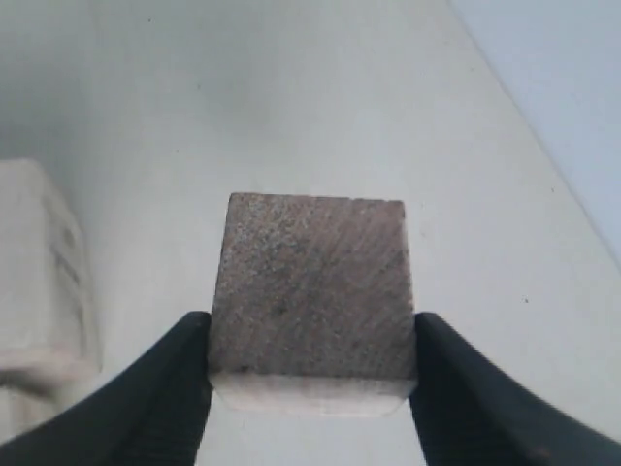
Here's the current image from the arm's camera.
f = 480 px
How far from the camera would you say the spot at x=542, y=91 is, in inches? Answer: about 13.8 in
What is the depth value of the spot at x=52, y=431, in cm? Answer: about 7.0 cm
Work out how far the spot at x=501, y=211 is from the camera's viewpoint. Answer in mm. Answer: about 319 mm
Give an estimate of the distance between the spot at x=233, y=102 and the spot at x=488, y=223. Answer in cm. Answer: about 18.7 cm
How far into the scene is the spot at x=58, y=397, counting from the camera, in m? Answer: about 0.230 m
